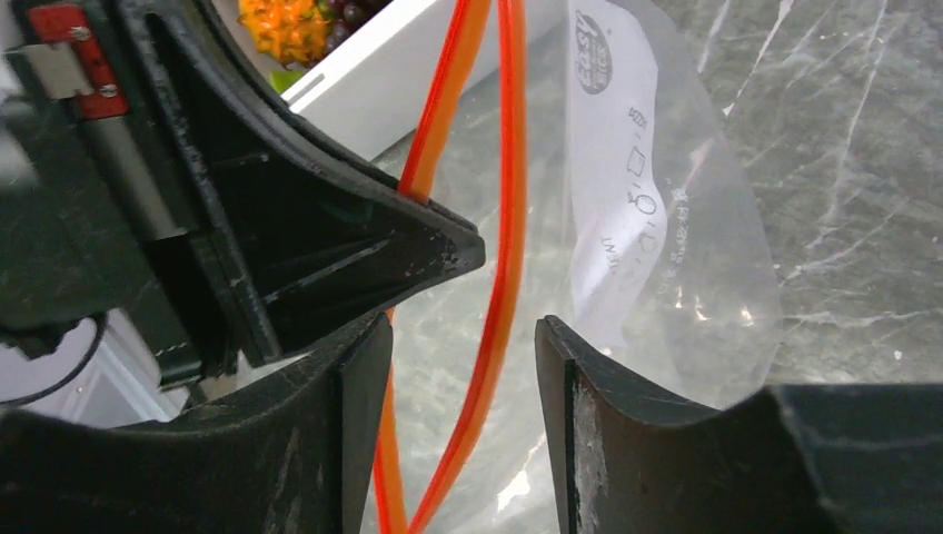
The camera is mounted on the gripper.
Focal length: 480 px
> Quick one: lateral offset from the jaws to the spiky orange fruit?
left by 169 mm
> how much further forward from fingertips to the spiky orange fruit
356 mm
